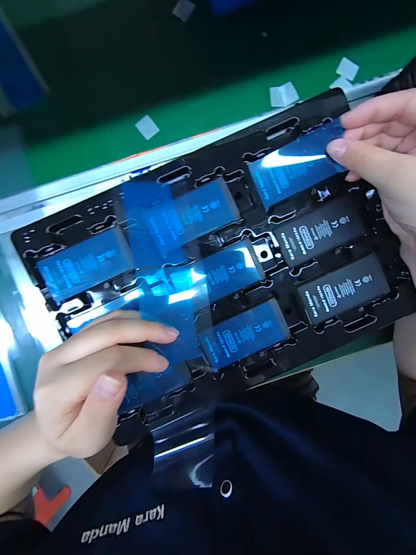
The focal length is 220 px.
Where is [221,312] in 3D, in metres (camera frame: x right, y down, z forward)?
(0.014, 0.035, 0.216)

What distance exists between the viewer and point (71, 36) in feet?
0.87

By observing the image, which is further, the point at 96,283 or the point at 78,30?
the point at 78,30

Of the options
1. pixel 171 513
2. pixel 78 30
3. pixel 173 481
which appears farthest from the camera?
pixel 78 30

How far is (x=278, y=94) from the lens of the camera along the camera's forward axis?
0.28 meters

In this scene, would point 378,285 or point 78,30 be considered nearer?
point 378,285

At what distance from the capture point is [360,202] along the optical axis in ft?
0.69

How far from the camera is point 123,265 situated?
0.21 meters

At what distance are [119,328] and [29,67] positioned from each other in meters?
0.35

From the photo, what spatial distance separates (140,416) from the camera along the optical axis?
0.21m

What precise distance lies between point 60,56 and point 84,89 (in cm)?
3.8

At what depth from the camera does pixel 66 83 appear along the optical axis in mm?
274

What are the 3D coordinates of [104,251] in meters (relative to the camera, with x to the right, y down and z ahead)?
(-0.098, -0.024, 0.208)

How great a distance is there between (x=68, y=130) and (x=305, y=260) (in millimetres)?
337

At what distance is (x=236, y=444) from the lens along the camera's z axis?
8.98 inches

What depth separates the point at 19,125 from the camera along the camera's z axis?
0.885ft

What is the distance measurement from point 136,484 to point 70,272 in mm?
223

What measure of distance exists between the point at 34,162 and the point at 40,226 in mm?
141

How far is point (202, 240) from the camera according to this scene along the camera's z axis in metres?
0.21

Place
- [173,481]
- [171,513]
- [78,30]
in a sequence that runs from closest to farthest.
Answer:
1. [171,513]
2. [173,481]
3. [78,30]

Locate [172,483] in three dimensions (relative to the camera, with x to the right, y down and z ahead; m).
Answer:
(-0.035, 0.204, 0.217)

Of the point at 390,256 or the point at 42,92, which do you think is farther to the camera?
the point at 42,92

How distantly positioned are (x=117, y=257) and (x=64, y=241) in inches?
2.15
